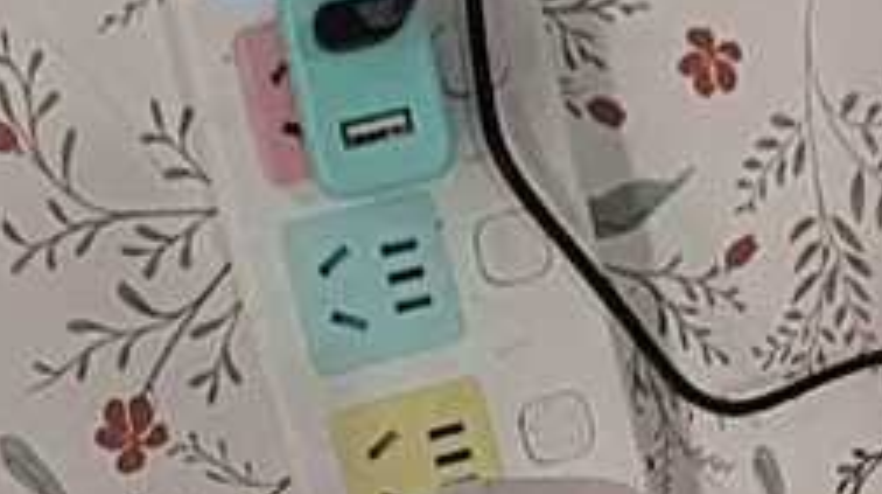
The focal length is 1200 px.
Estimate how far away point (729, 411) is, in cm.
29.4
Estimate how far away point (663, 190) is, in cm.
29.3
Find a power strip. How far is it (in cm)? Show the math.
Pixel: (432, 352)
Edges: (227, 234), (489, 159)
Apparent span = √((489 - 227)² + (234 - 159)²) = 273 px
Physical span ≈ 5.8 cm
Distance = focal length · physical span / apparent span = 1200 · 5.8 / 273 = 25.5 cm
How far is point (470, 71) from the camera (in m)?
0.25
